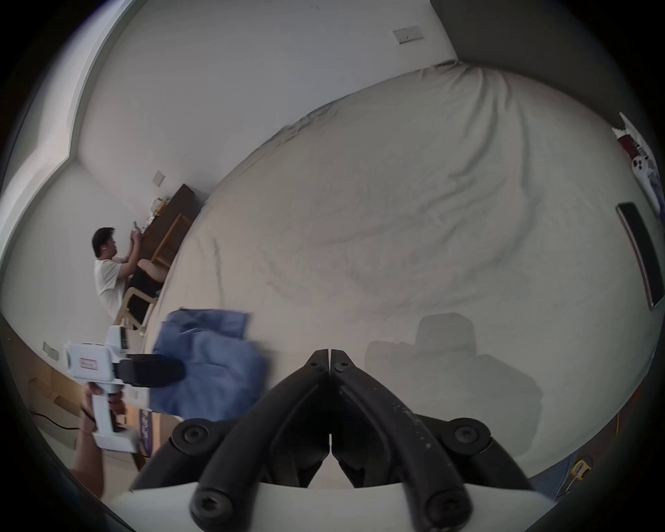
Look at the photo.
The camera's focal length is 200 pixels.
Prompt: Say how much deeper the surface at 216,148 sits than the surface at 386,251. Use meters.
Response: 0.907

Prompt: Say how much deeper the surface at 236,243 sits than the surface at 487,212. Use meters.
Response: 0.282

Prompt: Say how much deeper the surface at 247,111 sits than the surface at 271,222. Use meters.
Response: 0.534

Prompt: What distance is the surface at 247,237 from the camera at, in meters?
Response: 0.441

